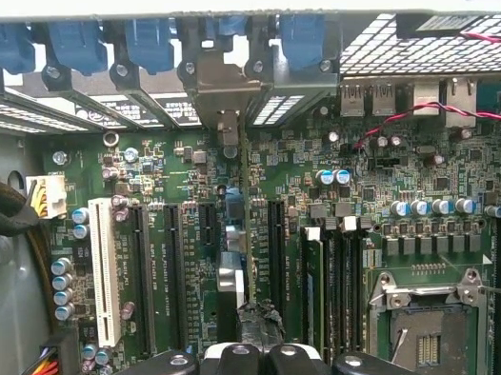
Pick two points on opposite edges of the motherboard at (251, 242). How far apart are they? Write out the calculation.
True span ≈ 27.3 cm
Edge pixels: (53, 235), (495, 252)
Apparent span = √((495 - 53)² + (252 - 235)²) = 442 px
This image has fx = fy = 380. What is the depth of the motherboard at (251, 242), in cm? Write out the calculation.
Distance = focal length · true span / apparent span = 380 · 27.3 / 442 = 23.5 cm
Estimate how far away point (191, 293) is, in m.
0.229
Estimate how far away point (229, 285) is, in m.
0.161
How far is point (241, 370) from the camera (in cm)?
9.7
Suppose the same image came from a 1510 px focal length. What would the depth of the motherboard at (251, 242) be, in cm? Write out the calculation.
Distance = focal length · true span / apparent span = 1510 · 27.3 / 442 = 93.3 cm
